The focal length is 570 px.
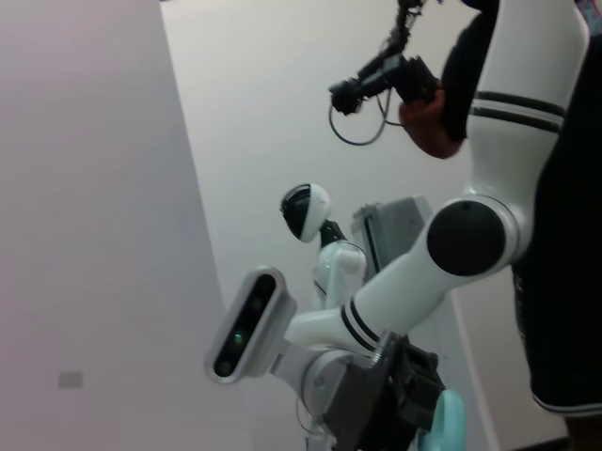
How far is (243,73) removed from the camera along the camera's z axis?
263.4cm

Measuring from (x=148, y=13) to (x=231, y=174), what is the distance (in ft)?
5.72

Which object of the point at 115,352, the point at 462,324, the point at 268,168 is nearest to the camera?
the point at 115,352

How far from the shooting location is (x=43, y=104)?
29.46 inches

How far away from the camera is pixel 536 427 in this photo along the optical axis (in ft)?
9.28

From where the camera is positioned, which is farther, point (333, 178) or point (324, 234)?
point (333, 178)

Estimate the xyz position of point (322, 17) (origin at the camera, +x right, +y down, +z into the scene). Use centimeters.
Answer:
(13.0, -99.6, 271.6)

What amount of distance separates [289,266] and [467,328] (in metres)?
0.99

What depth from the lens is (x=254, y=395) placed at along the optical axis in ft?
7.83

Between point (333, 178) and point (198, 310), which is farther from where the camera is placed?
point (333, 178)

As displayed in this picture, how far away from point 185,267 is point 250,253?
1.69 m

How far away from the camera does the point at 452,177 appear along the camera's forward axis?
108.13 inches

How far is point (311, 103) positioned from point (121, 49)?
6.312 ft

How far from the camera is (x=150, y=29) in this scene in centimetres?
78.5

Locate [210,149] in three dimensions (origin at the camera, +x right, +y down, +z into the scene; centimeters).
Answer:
(-37.5, -34.9, 254.8)

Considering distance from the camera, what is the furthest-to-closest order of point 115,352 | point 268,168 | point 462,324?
point 268,168 > point 462,324 > point 115,352

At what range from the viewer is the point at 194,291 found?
0.75 meters

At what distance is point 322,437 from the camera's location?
70.95 inches

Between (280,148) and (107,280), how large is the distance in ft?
6.26

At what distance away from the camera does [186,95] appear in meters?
2.59

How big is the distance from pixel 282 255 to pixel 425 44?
4.521ft

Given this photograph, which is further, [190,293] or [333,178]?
[333,178]

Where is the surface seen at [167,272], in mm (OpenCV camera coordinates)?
(-164, 57, 745)
